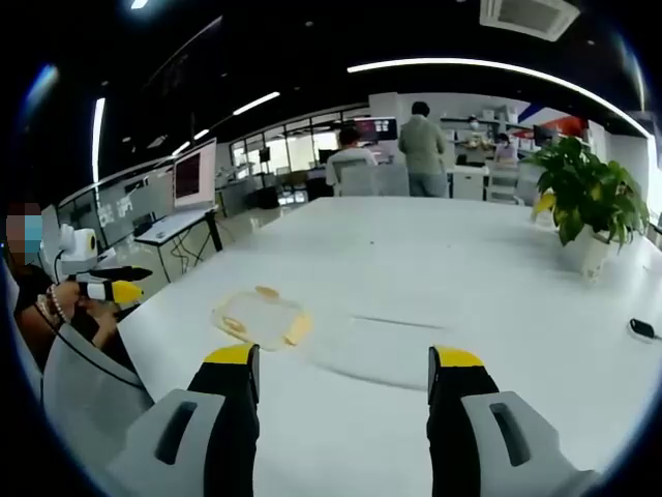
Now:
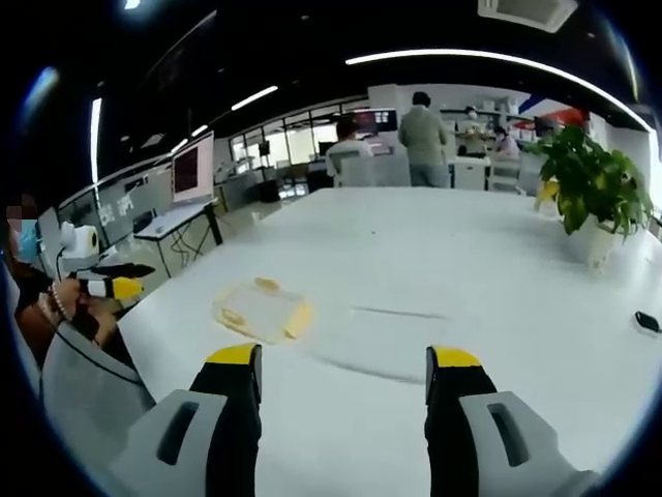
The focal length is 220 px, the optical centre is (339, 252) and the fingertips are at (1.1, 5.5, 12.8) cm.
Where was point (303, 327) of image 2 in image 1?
[303, 334]
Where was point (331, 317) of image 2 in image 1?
[330, 325]
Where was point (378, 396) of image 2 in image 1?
[378, 402]
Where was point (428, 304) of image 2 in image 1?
[427, 314]
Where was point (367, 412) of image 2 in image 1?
[367, 418]
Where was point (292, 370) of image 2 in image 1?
[291, 376]
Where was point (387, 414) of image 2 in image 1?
[387, 420]
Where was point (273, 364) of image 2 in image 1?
[273, 370]
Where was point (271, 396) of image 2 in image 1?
[269, 401]
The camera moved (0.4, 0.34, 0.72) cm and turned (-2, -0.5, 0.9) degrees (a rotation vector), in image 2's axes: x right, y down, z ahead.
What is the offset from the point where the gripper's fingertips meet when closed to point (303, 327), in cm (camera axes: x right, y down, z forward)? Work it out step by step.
Match in image 1: (303, 334)
Lens distortion: small
Without the rotation = (303, 334) rotated by (2, 0.5, -0.9) degrees = (307, 326)
Disparity in x = 307 − 303 = 4 px, too small to triangulate
Estimated depth ≈ 31.2 cm
Right of the camera ≈ -5.4 cm
Down from the camera ≈ 11.3 cm
From the fingertips = (right, down, depth) − fingertips = (-5.4, 11.3, 31.2) − (1.1, 5.5, 12.8) = (-6.5, 5.8, 18.4) cm
If I closed now, would that point be between the fingertips? no
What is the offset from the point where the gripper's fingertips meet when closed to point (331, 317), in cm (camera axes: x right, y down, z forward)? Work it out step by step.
Match in image 1: (330, 325)
Lens distortion: small
Without the rotation = (330, 325) rotated by (2, 0.5, -0.9) degrees = (333, 317)
Disparity in x = 333 − 331 = 2 px, too small to triangulate
Estimated depth ≈ 32.6 cm
Right of the camera ≈ -1.3 cm
Down from the camera ≈ 10.0 cm
From the fingertips = (right, down, depth) − fingertips = (-1.3, 10.0, 32.6) − (1.1, 5.5, 12.8) = (-2.4, 4.5, 19.8) cm
If I closed now, would that point be between the fingertips? no
